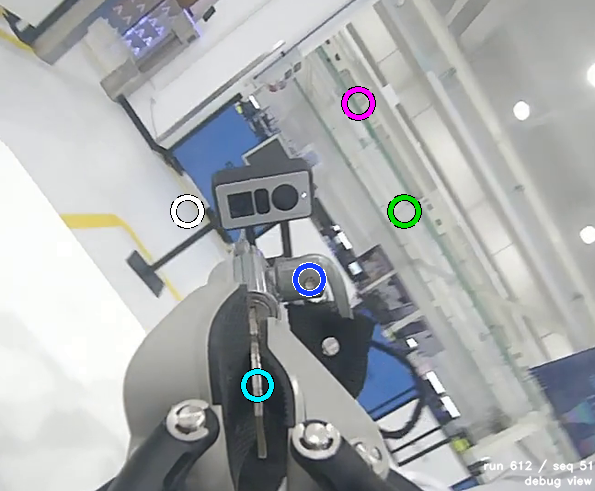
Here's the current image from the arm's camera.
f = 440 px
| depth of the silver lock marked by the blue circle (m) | 0.23 |
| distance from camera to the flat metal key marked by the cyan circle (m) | 0.12 |
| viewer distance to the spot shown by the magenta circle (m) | 5.08 |
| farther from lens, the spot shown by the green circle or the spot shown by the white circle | spot shown by the green circle |
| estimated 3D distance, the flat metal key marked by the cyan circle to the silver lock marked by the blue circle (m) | 0.12 |
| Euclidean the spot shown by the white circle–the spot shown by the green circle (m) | 2.46 |
